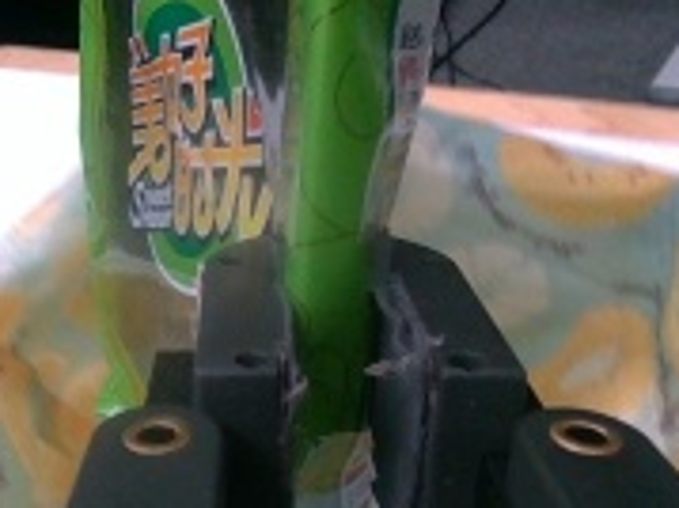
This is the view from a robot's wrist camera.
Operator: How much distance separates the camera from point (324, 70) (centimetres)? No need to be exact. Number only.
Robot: 8
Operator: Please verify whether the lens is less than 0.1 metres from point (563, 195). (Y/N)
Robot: N
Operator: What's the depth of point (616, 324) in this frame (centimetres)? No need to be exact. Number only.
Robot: 25
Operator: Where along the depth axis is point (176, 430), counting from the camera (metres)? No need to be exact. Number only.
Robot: 0.07
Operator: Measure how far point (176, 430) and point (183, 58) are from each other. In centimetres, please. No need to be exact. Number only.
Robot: 7
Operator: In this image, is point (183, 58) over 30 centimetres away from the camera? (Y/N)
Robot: N
